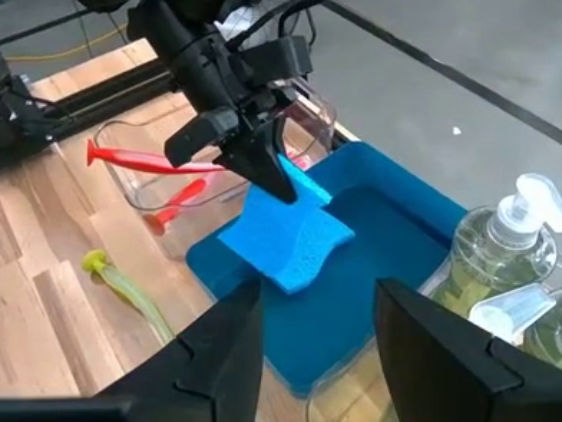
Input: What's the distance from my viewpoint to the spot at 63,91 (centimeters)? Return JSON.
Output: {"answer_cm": 78}
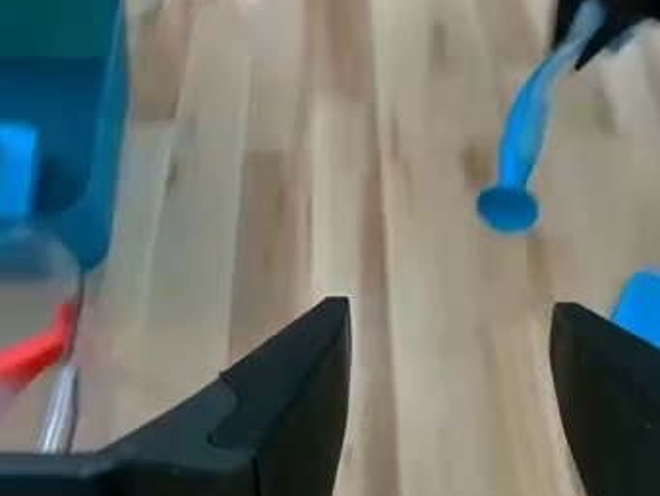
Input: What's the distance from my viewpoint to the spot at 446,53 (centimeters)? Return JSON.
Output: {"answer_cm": 47}
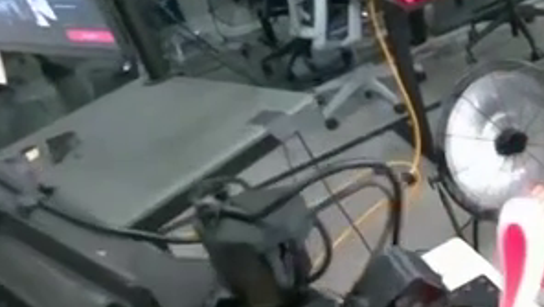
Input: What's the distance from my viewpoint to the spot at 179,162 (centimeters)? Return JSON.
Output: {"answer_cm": 102}
